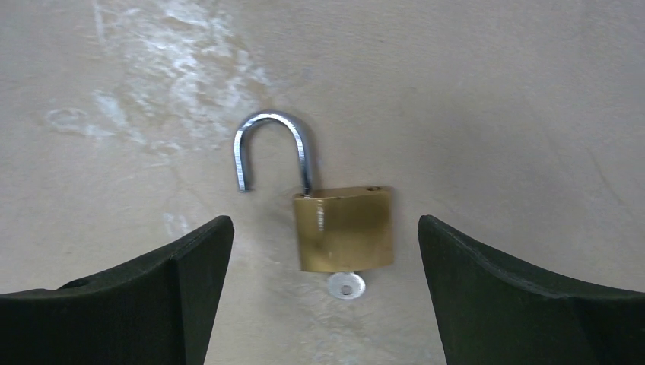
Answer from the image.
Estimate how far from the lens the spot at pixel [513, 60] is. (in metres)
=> 0.160 metres
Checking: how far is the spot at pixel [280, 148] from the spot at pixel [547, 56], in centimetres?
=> 13.9 centimetres
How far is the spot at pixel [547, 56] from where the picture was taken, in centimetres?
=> 16.0 centimetres
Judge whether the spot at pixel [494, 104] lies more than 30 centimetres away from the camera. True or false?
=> false
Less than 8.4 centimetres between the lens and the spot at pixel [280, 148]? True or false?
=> false
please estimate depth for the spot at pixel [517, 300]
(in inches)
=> 2.8 inches
